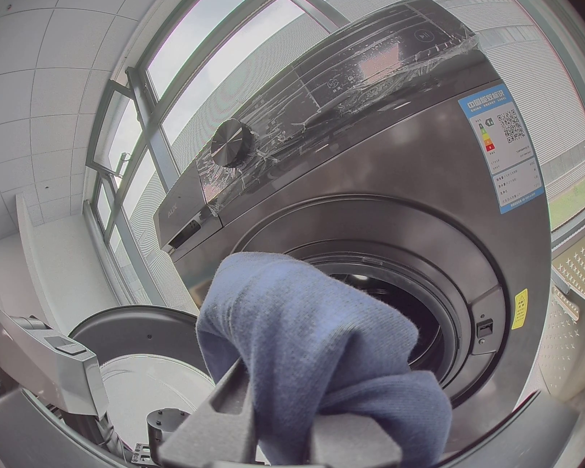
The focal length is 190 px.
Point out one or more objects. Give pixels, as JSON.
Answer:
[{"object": "single blue garment", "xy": [310, 350]}]

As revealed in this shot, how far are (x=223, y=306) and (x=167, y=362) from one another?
11.86 inches

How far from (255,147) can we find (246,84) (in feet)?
3.690

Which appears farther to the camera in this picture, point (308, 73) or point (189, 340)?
point (189, 340)

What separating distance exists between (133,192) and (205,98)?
1464 mm

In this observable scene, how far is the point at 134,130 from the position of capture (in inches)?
54.44

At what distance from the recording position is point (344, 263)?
206 mm

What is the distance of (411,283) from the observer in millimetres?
179

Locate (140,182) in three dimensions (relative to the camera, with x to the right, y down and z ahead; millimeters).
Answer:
(-1616, -586, 1608)

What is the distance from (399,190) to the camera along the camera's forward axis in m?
0.161

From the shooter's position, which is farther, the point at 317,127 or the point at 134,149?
the point at 134,149

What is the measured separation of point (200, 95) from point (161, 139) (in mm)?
543

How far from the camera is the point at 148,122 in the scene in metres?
1.250

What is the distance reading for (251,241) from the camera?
253 mm

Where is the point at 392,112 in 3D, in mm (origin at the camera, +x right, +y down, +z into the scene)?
(90, -108, 142)

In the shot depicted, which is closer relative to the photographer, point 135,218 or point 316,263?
point 316,263

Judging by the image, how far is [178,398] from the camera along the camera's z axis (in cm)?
19.8

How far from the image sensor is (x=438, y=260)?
0.166 metres
